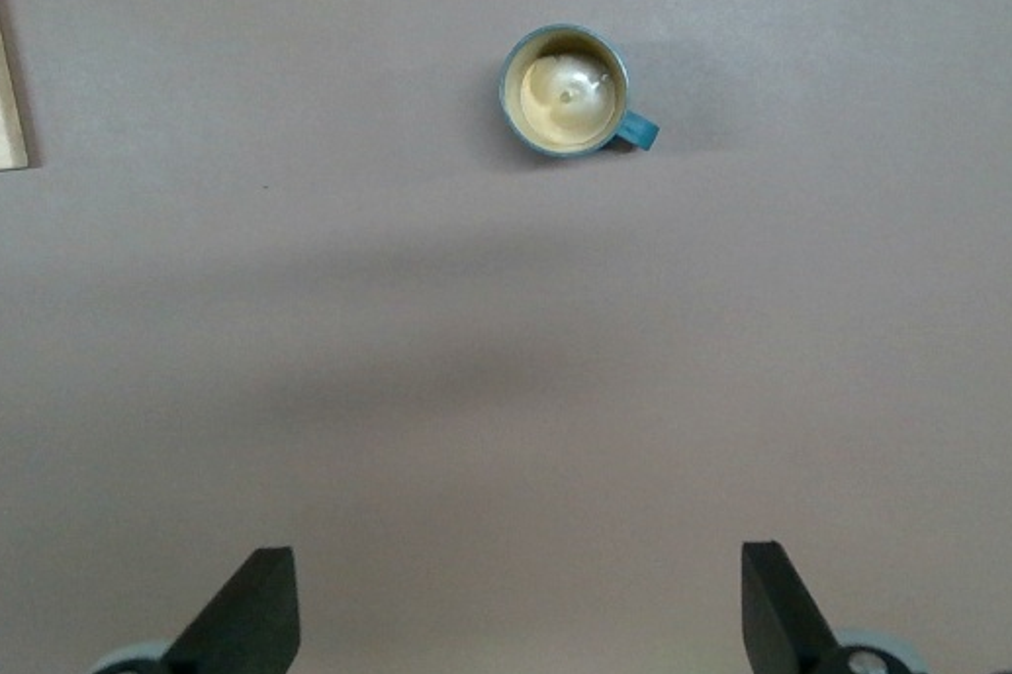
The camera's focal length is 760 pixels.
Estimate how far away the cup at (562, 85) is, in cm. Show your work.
Real size ≈ 9.2 cm
Endpoints: (534, 32), (596, 150)
Size in pixels = √((596 - 534)² + (150 - 32)²) = 133 px
Depth = focal length · real size / size in pixels = 760 · 9.2 / 133 = 52.6 cm
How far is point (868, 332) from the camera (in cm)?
59.8
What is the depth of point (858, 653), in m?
0.108
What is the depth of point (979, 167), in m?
0.569
